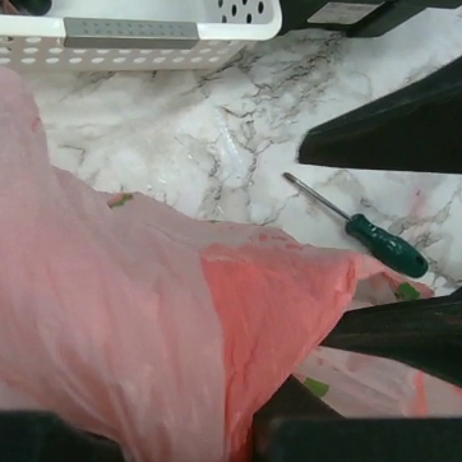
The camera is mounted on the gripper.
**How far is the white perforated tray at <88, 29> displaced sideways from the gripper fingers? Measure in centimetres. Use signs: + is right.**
-7.9

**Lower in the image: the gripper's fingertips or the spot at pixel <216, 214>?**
the gripper's fingertips

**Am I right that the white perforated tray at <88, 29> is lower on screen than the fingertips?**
no

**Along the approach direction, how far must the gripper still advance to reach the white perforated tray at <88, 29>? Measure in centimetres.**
19.3

